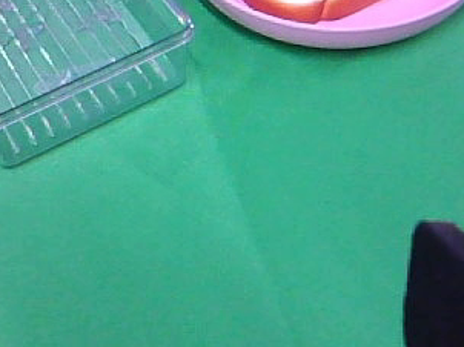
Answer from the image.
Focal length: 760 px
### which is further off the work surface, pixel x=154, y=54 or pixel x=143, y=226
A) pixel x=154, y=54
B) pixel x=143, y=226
A

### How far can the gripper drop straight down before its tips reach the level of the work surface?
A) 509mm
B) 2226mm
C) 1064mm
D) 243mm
D

